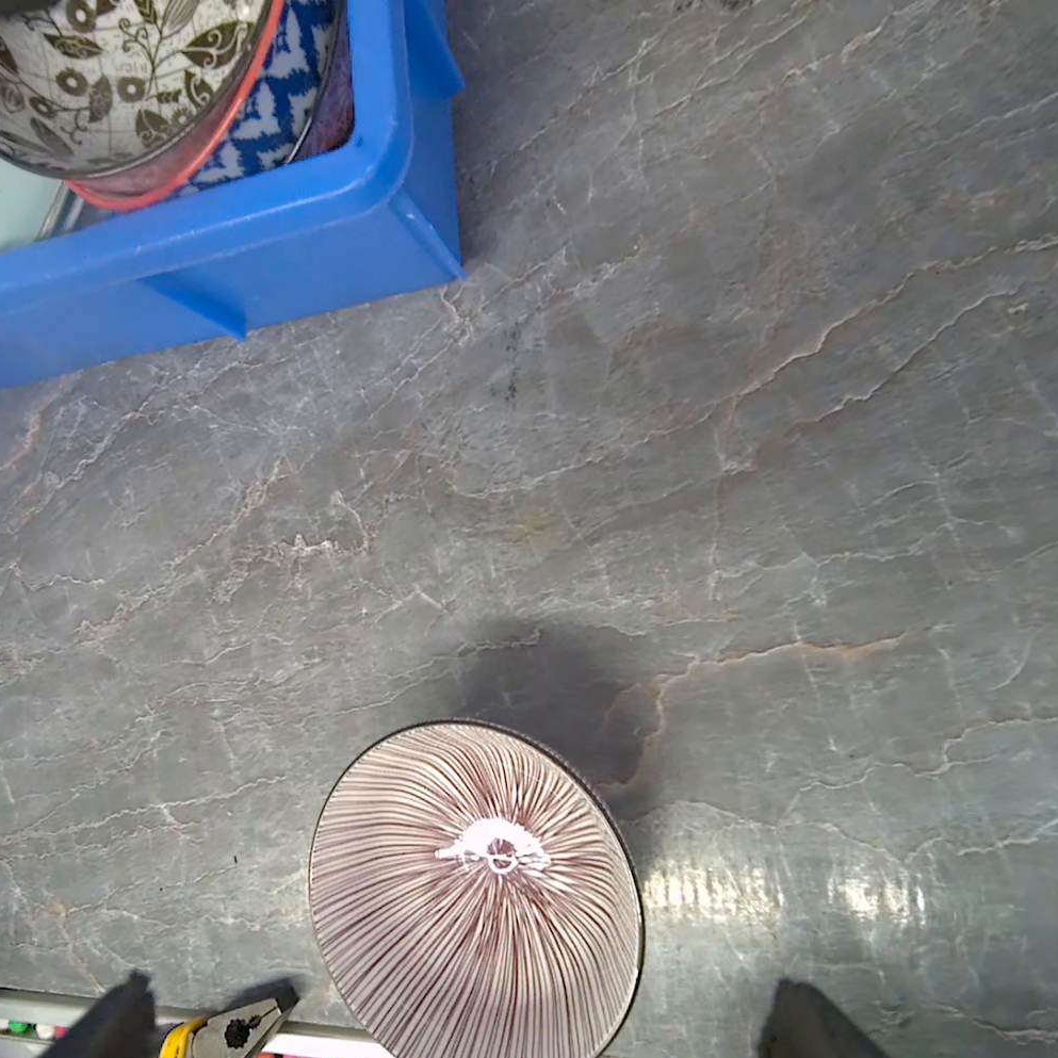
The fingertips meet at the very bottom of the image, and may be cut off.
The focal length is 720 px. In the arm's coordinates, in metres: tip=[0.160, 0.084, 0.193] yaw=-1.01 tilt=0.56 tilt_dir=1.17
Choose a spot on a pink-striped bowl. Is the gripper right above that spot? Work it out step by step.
Pink-striped bowl: at (475, 904)
Spot straight below the gripper: (595, 789)
Gap right in the image ≈ -0.051 m
Gap up in the image ≈ -0.055 m
Image right, in the arm's axes = (cos(yaw), sin(yaw)) = (cos(-1.01), sin(-1.01)) = (0.532, -0.847)
Image up, in the arm's axes = (-sin(yaw), cos(yaw)) = (0.847, 0.532)
Move = gap right × image right + gap up × image up = -0.051 × (0.532, -0.847) + (-0.055) × (0.847, 0.532) = (-0.074, 0.014) m
Target = tip + move = (0.160, 0.084) + (-0.074, 0.014) = (0.086, 0.098) m
Length of the move = √((-0.074)² + 0.014²) = 0.075 m
Lined up (within 0.02 m)? 0.075 ≥ 0.02, so no
